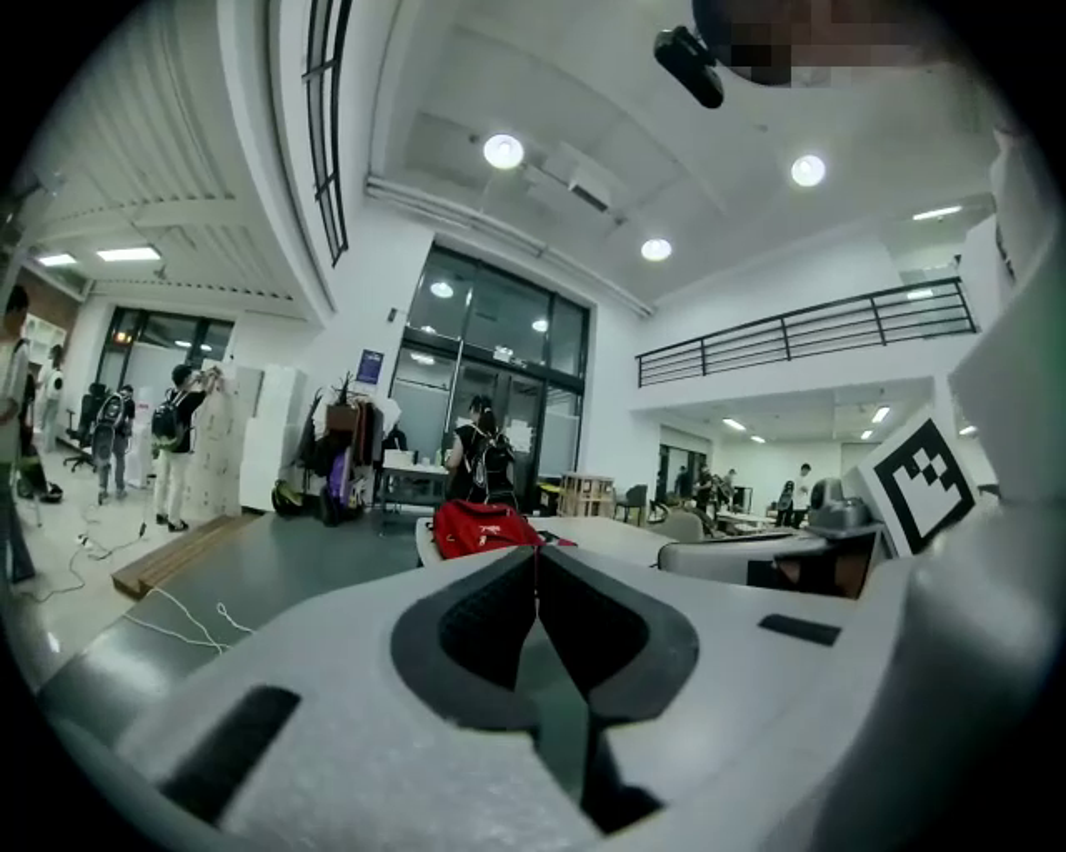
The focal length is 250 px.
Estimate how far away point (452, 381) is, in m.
3.630
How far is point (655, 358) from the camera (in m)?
4.848
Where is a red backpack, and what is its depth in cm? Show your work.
Location: (485, 530)
Opposite edges: (432, 532), (525, 518)
Size in pixels = sqrt((525 - 432)^2 + (532 - 518)^2) = 94 px
True size: about 33.0 cm
Distance from the camera = focal length * true size / size in pixels = 250 * 33.0 / 94 = 87.8 cm
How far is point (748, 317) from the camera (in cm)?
316.9
